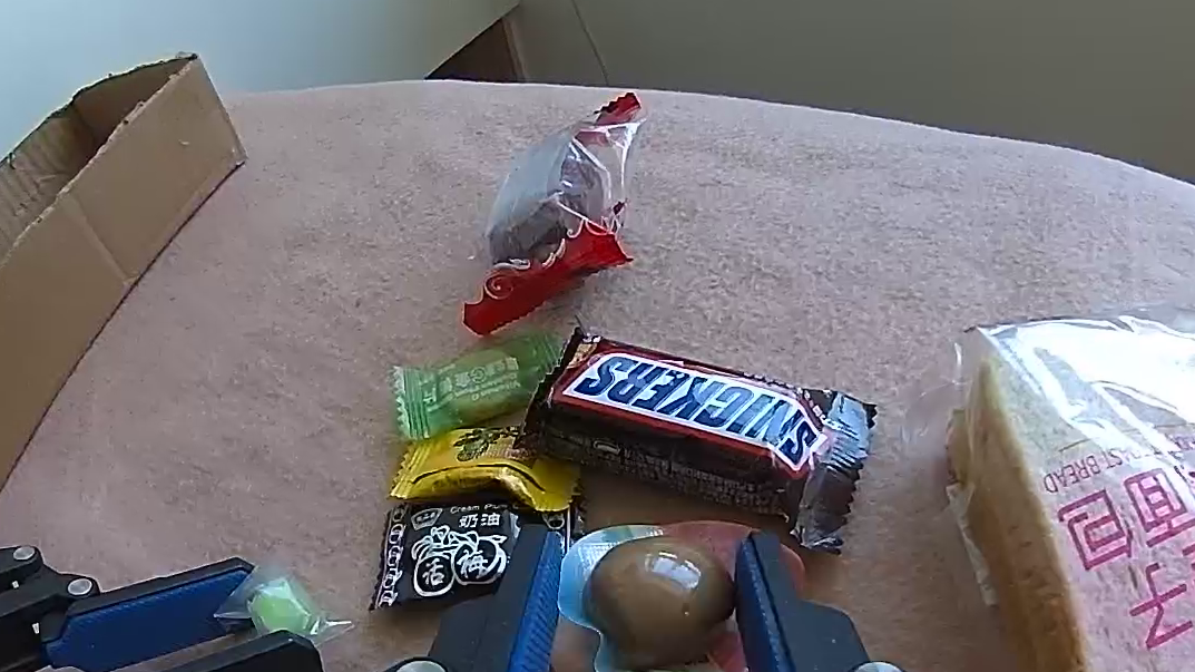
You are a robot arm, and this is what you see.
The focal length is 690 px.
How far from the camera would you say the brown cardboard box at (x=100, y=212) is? 21.7 centimeters
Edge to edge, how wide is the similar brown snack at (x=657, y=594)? 2.4 centimeters
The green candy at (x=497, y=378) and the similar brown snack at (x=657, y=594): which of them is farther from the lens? the green candy
